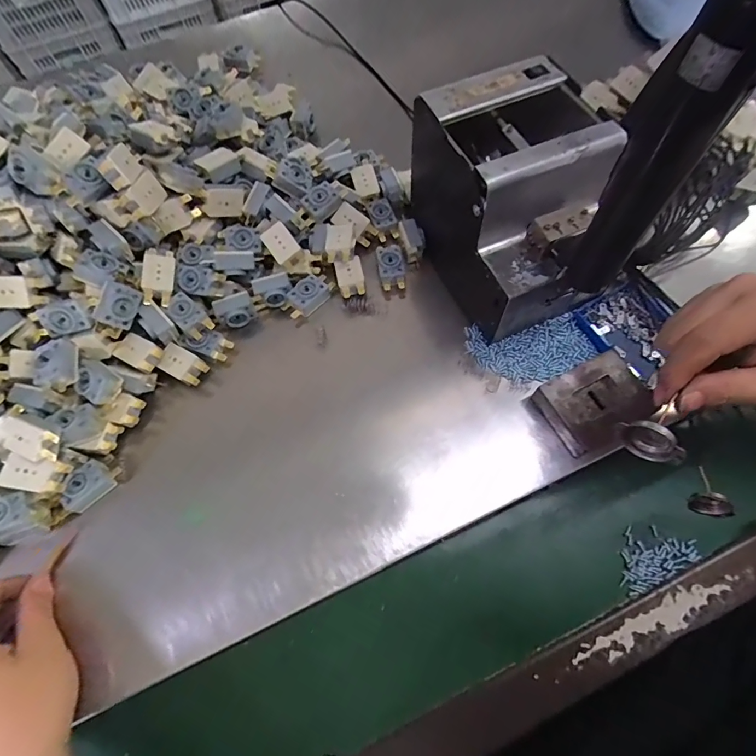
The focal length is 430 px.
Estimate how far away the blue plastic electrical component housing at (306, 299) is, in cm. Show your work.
Endpoints: (290, 317), (327, 284)
True size ≈ 5.0 cm
Size in the image = √((327 − 290)² + (317 − 284)²) = 50 px
Depth = focal length × true size / size in the image = 430 × 5.0 / 50 = 43.0 cm
